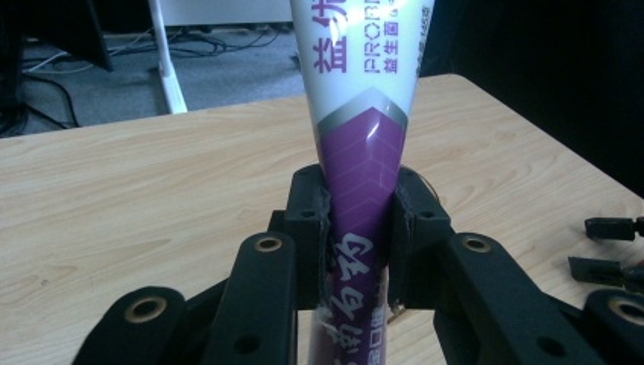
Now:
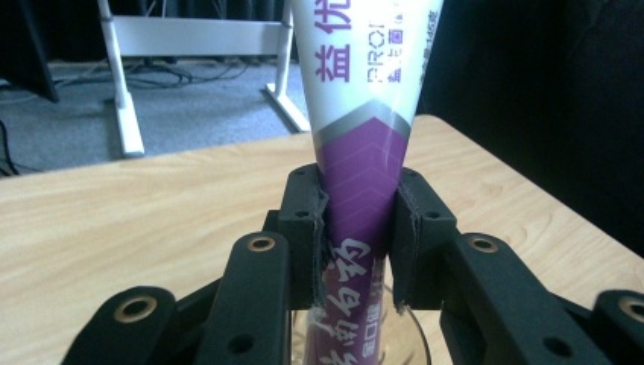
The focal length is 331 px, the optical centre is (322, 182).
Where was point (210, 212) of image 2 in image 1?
[278, 145]
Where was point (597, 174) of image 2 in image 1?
[624, 134]
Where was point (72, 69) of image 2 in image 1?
[119, 40]
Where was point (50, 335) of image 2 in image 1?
[188, 215]
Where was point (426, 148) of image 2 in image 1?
[448, 102]
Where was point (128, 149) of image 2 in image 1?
[174, 113]
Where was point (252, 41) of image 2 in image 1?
[282, 8]
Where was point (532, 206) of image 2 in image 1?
[539, 149]
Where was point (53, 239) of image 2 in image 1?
[174, 160]
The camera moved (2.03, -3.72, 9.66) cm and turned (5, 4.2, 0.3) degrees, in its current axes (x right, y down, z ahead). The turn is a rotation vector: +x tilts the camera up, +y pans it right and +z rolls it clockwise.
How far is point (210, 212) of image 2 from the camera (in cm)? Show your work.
Same point in image 1: (278, 145)
Lens distortion: small
Corrected for the turn = (278, 145) rotated by (-5, -4.2, -0.3) degrees = (253, 174)
Shift in x = 253 - 210 = 43 px
Pixels from centre = 253 - 322 = -69 px
Depth = (focal length * move right - pixels from centre * move ahead) / shift = (331 * 2.03 - (-69) * 9.66) / 43 = (671.93 - (-666.54)) / 43 = 1338.47 / 43 = 31.1 cm
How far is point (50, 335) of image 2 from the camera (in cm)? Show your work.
Same point in image 1: (188, 215)
Lens distortion: small
Corrected for the turn = (188, 215) rotated by (-5, -4.2, -0.3) degrees = (157, 247)
Shift in x = 157 - 50 = 107 px
Pixels from centre = 157 - 322 = -165 px
Depth = (focal length * move right - pixels from centre * move ahead) / shift = (331 * 2.03 - (-165) * 9.66) / 107 = (671.93 - (-1593.9)) / 107 = 2265.83 / 107 = 21.2 cm
